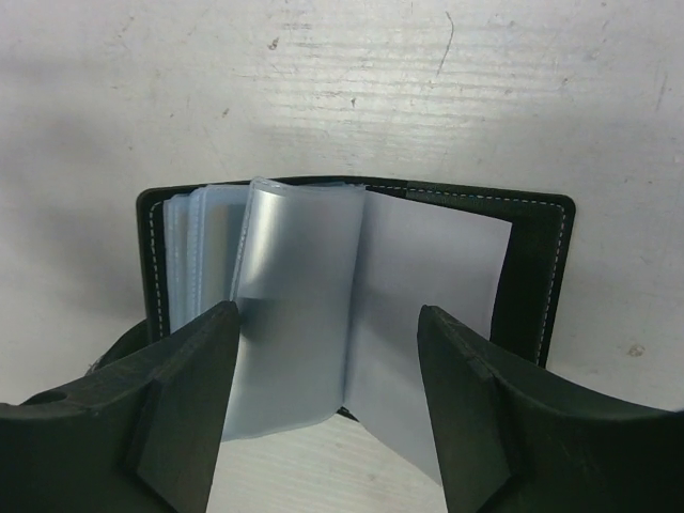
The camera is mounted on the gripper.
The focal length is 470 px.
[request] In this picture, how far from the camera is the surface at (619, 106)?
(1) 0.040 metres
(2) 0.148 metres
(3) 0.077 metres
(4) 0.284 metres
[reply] (2)
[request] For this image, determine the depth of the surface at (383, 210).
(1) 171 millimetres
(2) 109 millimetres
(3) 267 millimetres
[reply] (1)
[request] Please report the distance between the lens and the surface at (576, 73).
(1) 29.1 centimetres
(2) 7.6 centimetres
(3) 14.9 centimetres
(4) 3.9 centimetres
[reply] (3)
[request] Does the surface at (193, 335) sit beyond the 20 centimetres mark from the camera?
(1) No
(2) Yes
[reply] (1)
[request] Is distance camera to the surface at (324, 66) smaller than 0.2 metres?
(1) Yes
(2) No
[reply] (1)
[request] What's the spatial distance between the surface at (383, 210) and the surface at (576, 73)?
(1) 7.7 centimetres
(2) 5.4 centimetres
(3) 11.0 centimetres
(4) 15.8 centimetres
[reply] (1)
